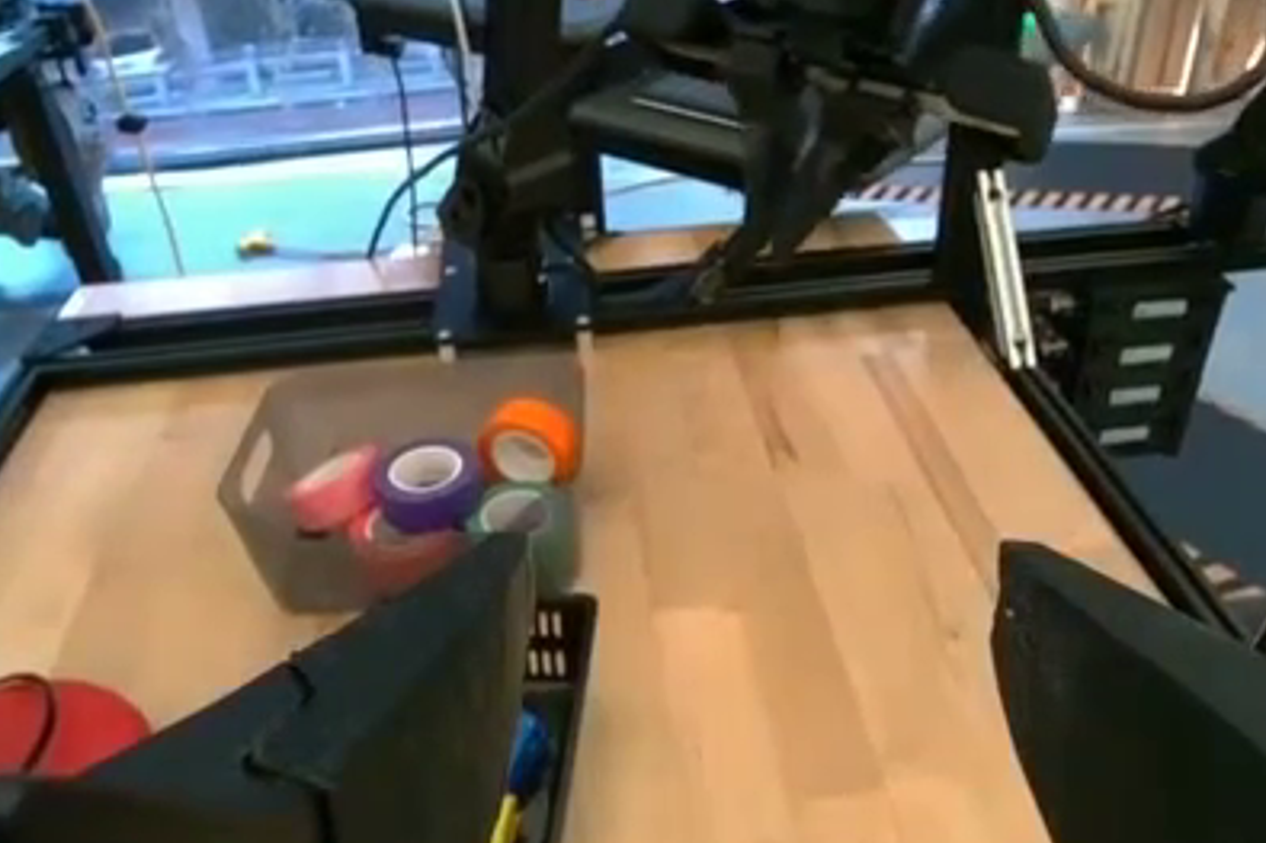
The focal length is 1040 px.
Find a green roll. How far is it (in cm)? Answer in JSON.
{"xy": [527, 508], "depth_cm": 62.1}
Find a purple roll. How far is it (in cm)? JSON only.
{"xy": [427, 475], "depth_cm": 60.6}
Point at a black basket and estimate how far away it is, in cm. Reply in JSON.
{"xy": [562, 629], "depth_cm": 52.4}
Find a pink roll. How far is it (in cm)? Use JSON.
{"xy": [334, 492], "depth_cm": 61.5}
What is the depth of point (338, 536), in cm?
58.7
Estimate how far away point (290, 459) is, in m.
0.641
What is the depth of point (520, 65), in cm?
67.2
